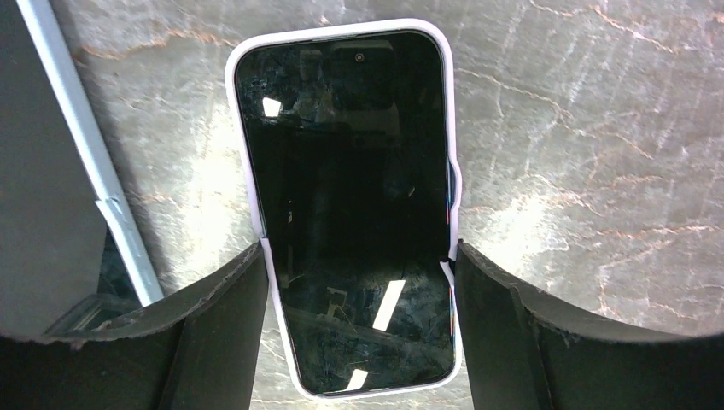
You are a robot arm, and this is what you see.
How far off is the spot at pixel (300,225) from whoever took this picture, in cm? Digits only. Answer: 14.3
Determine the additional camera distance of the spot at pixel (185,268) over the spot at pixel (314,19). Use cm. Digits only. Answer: 2.3
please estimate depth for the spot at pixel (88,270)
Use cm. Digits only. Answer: 13.7
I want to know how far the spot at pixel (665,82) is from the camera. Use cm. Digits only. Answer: 14.7
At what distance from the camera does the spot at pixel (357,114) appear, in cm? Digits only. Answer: 13.2
